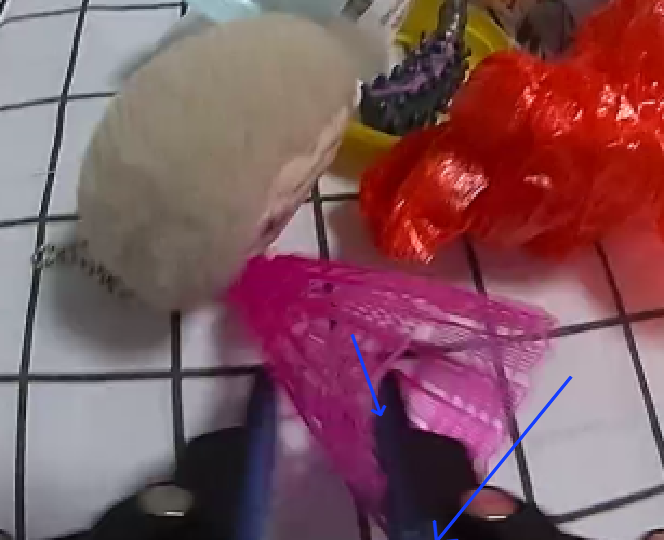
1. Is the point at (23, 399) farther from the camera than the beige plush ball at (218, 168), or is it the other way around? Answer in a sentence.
Checking the point at (23, 399) against the beige plush ball at (218, 168), the farther from the camera turns out to be the point at (23, 399).
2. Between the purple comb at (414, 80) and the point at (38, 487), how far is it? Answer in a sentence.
The actual distance between the point at (38, 487) and the purple comb at (414, 80) is close to 14.4cm.
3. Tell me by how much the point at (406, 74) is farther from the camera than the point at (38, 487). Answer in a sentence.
Relative to the camera, the point at (406, 74) is deeper than the point at (38, 487) by 4.4cm.
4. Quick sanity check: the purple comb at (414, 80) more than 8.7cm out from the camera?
yep
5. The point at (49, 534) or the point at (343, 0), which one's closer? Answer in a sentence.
Looking at the point at (343, 0) and the point at (49, 534), the camera sits closer to the point at (49, 534).
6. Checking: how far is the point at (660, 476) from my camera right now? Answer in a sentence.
The estimated depth of the point at (660, 476) from the camera is 12.8cm.
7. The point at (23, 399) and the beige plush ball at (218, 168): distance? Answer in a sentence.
distance from the point at (23, 399) to the beige plush ball at (218, 168) is roughly 7.8cm
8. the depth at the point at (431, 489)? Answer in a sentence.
From the viewpoint of this photo, the point at (431, 489) is 8.4cm away.
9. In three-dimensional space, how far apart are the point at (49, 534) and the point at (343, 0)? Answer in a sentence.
Measured point to point, the point at (49, 534) and the point at (343, 0) are 15.3cm apart.
